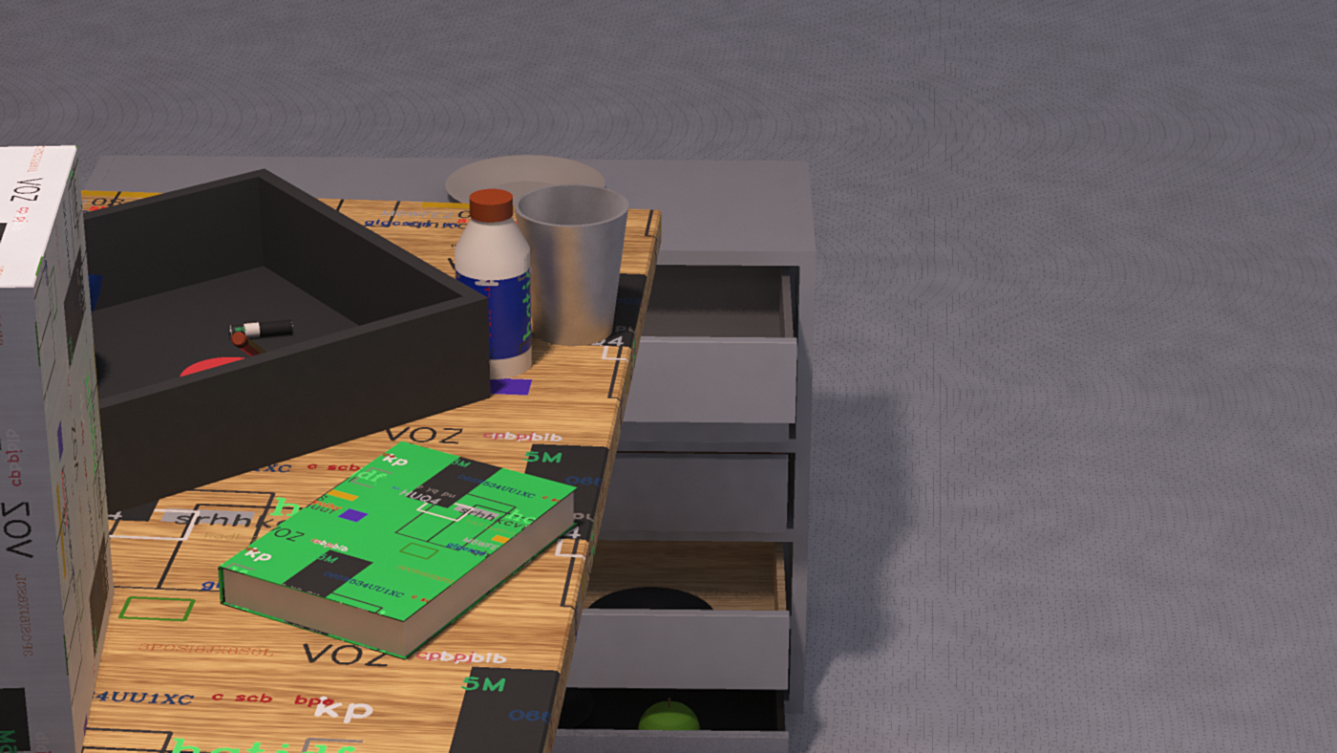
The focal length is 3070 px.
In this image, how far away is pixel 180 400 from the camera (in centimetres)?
195.2

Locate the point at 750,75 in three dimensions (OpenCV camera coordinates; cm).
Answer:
(14.0, -51.4, 524.9)

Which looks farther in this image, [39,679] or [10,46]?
[10,46]

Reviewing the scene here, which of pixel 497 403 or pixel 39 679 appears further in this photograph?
pixel 497 403

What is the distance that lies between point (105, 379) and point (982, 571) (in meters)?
1.726

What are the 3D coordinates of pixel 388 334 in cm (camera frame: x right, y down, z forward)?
(-18.6, -2.8, 203.5)

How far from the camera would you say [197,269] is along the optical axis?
89.49 inches

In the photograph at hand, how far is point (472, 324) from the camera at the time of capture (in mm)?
2075

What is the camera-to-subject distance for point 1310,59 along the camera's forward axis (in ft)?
17.515

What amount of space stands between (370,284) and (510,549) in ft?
1.216

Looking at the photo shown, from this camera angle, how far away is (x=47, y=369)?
159.5cm

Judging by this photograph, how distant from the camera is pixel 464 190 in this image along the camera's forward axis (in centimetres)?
324.4

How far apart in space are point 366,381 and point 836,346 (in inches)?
88.39

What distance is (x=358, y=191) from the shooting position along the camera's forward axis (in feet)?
10.738

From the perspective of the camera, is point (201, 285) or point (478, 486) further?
point (201, 285)

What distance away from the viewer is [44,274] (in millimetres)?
1592

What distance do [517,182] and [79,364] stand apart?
1.586m
